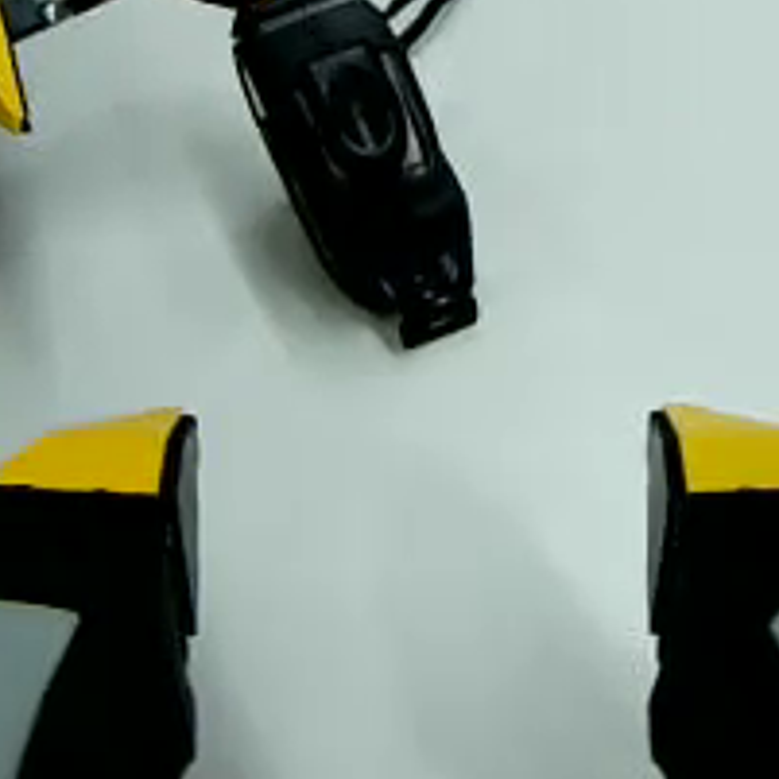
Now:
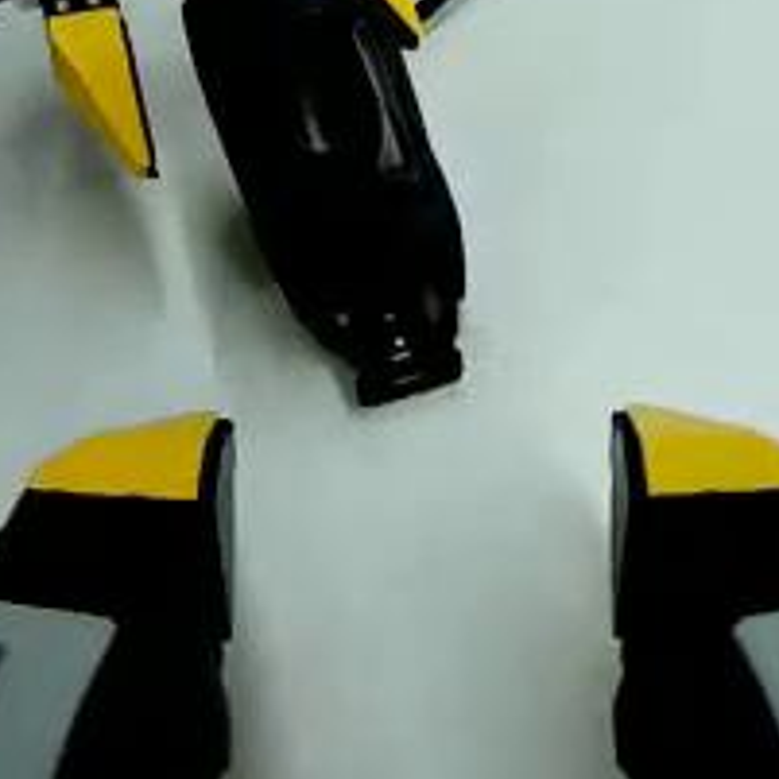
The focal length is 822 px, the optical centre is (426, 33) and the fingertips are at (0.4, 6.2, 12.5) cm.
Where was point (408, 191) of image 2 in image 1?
[421, 183]
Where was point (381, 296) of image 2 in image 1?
[418, 274]
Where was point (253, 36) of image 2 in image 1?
[302, 70]
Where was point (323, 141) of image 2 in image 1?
[372, 143]
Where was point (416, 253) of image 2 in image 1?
[441, 238]
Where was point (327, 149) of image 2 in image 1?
[373, 150]
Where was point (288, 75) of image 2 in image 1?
[337, 96]
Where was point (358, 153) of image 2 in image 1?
[391, 154]
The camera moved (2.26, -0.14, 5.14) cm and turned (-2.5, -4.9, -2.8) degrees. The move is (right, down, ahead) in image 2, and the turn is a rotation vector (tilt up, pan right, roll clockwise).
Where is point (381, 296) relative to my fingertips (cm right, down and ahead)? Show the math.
Same point in image 1: (418, 274)
Lens distortion: small
Without the rotation = (418, 274) rotated by (2.5, 4.9, 2.8) degrees = (477, 237)
Parallax in x = 477 - 381 = 96 px
Pixels from centre = 477 - 426 = 51 px
Depth = (focal length * move right - pixels from centre * move ahead) / parallax = (822 * 2.26 - 51 * 5.14) / 96 = (1857.72 - 262.14) / 96 = 1595.58 / 96 = 16.6 cm
Right of the camera ~ -0.9 cm
Down from the camera ~ 5.5 cm
Offset = (right, down, depth) - fingertips = (-0.9, 5.5, 16.6) - (0.4, 6.2, 12.5) = (-1.3, -0.7, 4.1) cm
Between the fingers? no
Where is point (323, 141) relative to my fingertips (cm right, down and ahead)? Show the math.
Same point in image 1: (372, 143)
Lens distortion: small
Without the rotation = (372, 143) rotated by (2.5, 4.9, 2.8) degrees = (438, 105)
Parallax in x = 438 - 323 = 115 px
Pixels from centre = 438 - 426 = 12 px
Depth = (focal length * move right - pixels from centre * move ahead) / parallax = (822 * 2.26 - 12 * 5.14) / 115 = (1857.72 - 61.68) / 115 = 1796.04 / 115 = 15.6 cm
Right of the camera = (x - centre x) * depth / focal length = (323 - 426) * 15.6 / 822 = -2.0 cm
Down from the camera = (y - centre y) * depth / focal length = (141 - 33) * 15.6 / 822 = 2.0 cm
Offset = (right, down, depth) - fingertips = (-2.0, 2.0, 15.6) - (0.4, 6.2, 12.5) = (-2.4, -4.2, 3.1) cm
Between the fingers? no
